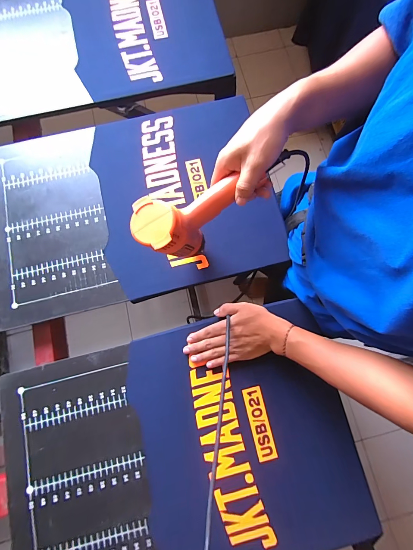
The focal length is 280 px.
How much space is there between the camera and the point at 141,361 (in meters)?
0.546

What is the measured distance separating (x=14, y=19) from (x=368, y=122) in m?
0.887

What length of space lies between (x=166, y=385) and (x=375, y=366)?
357mm

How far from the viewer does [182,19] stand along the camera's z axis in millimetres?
646

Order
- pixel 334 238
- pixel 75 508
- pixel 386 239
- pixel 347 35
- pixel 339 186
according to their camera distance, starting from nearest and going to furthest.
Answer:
pixel 386 239
pixel 339 186
pixel 334 238
pixel 75 508
pixel 347 35

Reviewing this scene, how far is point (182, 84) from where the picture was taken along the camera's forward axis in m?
0.624

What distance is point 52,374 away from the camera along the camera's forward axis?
54.7cm

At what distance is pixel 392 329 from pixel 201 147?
49.8 cm

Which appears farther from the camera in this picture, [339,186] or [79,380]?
[79,380]

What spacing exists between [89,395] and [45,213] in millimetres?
372

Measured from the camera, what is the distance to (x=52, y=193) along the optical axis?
1.949 ft

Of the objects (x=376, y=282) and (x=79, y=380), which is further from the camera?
(x=79, y=380)

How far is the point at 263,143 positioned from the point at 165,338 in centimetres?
39.2

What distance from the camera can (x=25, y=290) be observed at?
56.6 cm

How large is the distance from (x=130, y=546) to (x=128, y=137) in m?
0.766

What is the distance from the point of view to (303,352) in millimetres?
450

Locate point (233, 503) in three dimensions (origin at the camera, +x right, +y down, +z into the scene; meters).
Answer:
(0.046, 0.385, 0.520)

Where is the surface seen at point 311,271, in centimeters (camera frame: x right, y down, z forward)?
(15.9, -0.7, 41.6)

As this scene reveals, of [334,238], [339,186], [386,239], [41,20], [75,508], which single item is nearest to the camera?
[386,239]

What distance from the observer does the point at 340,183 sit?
318 millimetres

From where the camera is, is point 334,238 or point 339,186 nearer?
point 339,186

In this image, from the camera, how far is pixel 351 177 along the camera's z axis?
0.977 ft

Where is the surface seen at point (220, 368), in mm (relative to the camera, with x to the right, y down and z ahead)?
(28, 172, 546)
